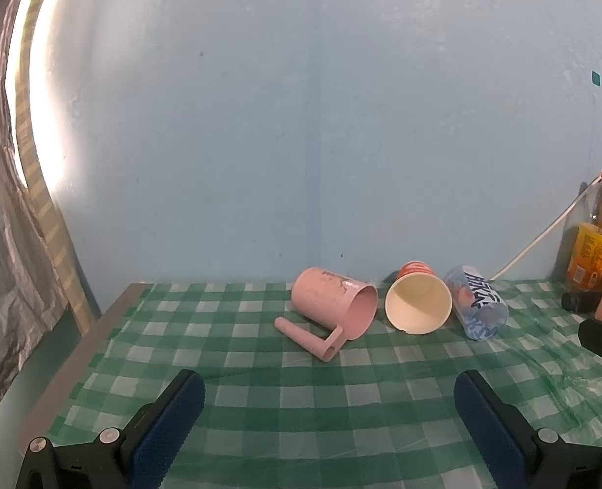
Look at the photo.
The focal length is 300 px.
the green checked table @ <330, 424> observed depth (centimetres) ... 25.1
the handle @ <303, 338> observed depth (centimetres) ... 35.3
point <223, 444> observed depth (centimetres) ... 22.9
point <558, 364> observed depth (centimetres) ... 27.2
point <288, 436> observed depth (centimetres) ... 23.9
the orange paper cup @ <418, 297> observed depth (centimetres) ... 38.4
